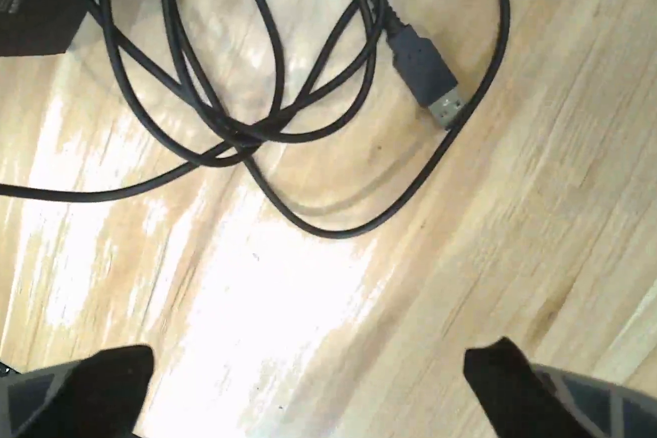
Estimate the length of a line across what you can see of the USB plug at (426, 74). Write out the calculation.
Actual span ≈ 4.6 cm
Opposite edges: (385, 13), (456, 120)
Span in the image = √((456 − 385)² + (120 − 13)²) = 128 px
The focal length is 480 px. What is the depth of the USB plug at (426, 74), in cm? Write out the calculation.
Depth = focal length × actual span ÷ span in the image = 480 × 4.6 ÷ 128 = 17.2 cm
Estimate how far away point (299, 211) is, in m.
0.195
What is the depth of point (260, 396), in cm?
22.5
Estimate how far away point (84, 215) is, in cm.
20.0
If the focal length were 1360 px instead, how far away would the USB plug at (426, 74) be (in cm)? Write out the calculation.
Depth = focal length × actual span ÷ span in the image = 1360 × 4.6 ÷ 128 = 48.9 cm
